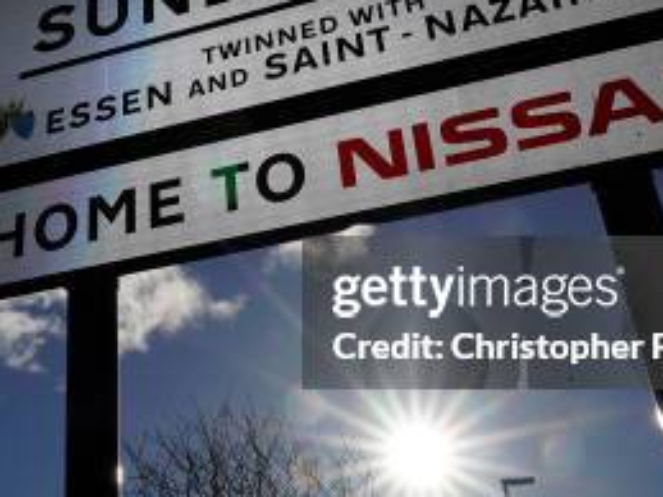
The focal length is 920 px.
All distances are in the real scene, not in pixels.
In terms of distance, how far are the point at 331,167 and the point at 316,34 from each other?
0.53 metres

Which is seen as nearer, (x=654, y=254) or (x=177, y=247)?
(x=654, y=254)

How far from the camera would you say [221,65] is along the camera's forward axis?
9.49 feet

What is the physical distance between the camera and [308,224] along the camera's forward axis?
254 centimetres

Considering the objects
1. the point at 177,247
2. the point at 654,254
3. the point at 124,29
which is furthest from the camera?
the point at 124,29

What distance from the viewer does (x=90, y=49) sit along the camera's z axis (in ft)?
10.0

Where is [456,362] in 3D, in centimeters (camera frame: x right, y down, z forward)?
(35, 32, 285)

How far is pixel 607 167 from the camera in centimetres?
240

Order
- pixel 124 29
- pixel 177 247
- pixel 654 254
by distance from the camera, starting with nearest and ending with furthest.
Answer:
pixel 654 254 → pixel 177 247 → pixel 124 29

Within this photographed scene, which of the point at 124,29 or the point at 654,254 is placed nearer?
the point at 654,254

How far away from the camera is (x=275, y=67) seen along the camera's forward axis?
2842 millimetres

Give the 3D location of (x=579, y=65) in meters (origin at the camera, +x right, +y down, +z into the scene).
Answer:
(0.65, -0.49, 2.57)

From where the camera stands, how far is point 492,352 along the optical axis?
2.81 metres

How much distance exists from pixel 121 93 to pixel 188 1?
43 centimetres

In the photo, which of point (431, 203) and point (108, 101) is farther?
point (108, 101)

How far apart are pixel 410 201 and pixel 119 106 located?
102 cm

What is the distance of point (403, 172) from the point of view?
2.53m

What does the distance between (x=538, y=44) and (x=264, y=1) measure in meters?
0.90

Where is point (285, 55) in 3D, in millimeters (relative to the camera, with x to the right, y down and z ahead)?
(-137, -601, 2859)

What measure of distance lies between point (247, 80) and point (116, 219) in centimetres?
60

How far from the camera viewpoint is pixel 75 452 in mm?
2518

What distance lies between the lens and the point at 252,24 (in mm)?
2968

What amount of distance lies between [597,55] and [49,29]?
1821mm
